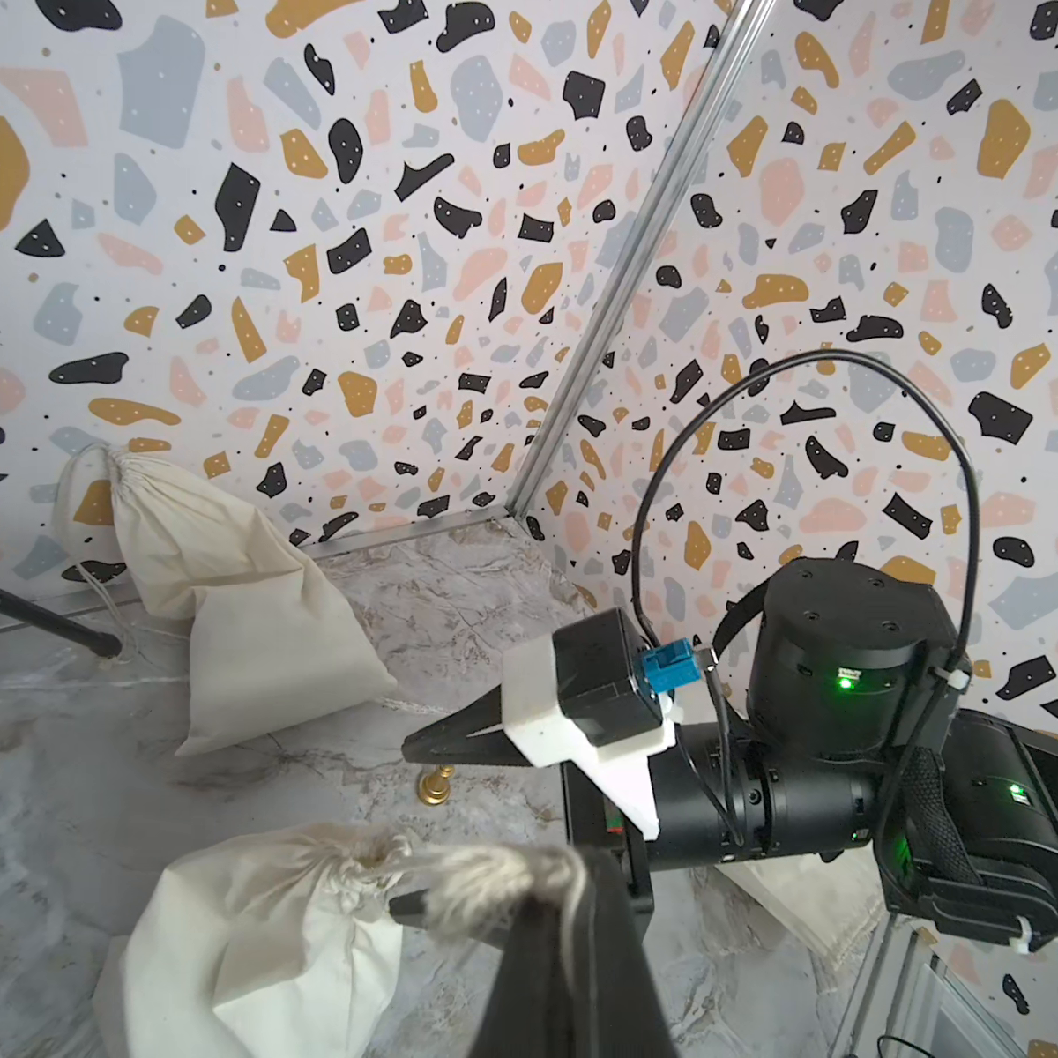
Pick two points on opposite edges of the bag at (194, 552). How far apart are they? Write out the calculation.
Real size ≈ 24.8 cm
Edges: (140, 454), (290, 725)
Size in the image = sqrt((290 - 140)^2 + (725 - 454)^2) = 310 px
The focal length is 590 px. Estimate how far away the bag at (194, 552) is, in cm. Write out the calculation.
Depth = focal length * real size / size in the image = 590 * 24.8 / 310 = 47.2 cm
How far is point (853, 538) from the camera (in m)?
0.699
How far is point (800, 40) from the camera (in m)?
0.644
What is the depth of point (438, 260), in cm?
59.6
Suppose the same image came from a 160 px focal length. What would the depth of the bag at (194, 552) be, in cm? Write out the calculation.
Depth = focal length * real size / size in the image = 160 * 24.8 / 310 = 12.8 cm
